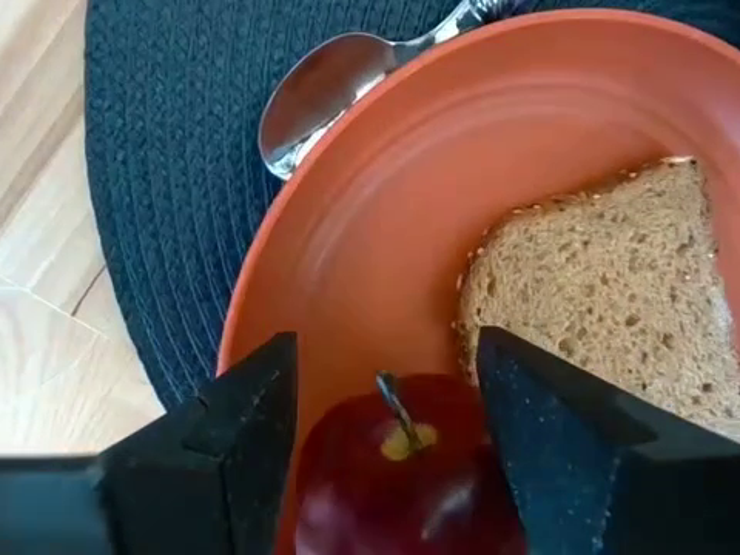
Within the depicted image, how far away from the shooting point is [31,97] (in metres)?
0.122

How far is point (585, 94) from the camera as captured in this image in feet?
0.480

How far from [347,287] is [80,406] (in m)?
0.083

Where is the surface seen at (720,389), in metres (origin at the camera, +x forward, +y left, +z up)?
(0.170, -0.113, -0.036)

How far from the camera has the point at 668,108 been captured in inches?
6.02

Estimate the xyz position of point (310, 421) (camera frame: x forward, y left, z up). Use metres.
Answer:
(0.133, 0.016, -0.039)

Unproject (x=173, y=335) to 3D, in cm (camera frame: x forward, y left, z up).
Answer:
(13.6, 5.5, -1.6)

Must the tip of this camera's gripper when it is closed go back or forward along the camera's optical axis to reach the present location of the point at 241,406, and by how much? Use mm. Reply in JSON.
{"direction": "back", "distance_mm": 40}

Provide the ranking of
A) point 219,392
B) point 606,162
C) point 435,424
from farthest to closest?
point 606,162 → point 435,424 → point 219,392

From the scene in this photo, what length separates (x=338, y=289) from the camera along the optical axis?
136mm

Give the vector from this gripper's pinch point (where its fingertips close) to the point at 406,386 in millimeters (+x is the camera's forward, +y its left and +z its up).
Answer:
(16, -7, -9)

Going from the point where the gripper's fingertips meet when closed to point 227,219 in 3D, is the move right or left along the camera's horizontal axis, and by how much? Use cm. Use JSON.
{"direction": "left", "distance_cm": 4.1}

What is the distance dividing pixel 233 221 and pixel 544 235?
8.9 cm

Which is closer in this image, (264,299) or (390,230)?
(264,299)

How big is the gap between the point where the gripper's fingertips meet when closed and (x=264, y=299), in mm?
31

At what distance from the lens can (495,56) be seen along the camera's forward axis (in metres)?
0.126

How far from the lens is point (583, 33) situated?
0.127 metres

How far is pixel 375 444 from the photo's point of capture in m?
0.111

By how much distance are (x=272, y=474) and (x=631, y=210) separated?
12.9cm

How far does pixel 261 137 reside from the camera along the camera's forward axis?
0.417 feet

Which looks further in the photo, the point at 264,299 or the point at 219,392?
the point at 264,299

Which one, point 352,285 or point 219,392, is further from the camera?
point 352,285

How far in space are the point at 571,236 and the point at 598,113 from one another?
38mm

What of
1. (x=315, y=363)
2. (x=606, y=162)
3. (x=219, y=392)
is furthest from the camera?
(x=606, y=162)

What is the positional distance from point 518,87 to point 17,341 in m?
0.153

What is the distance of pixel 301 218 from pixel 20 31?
0.285 ft

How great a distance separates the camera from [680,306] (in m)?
0.162
